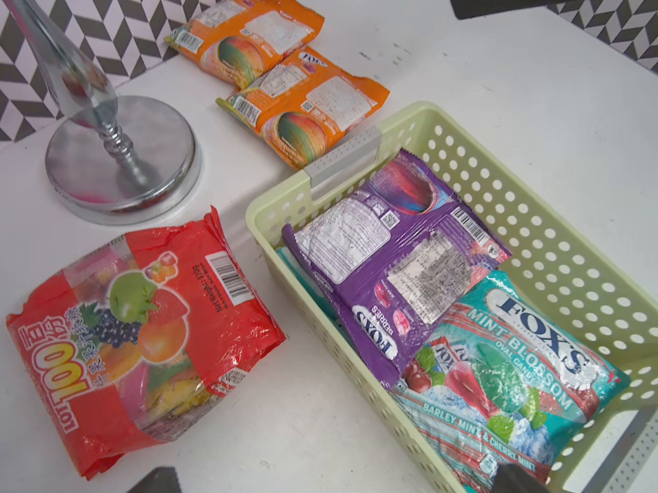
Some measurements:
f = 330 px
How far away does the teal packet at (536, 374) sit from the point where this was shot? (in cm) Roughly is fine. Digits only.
25
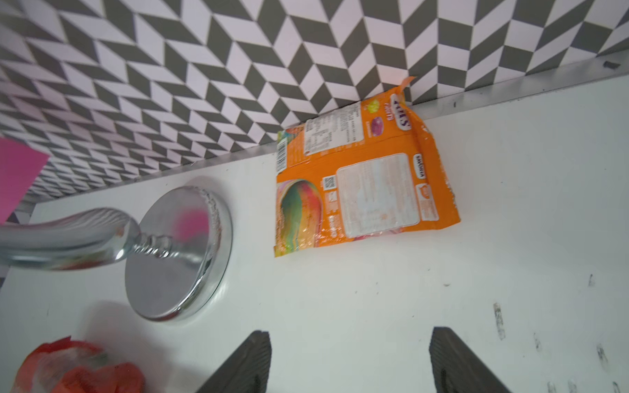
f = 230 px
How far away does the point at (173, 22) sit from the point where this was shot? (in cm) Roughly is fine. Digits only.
19
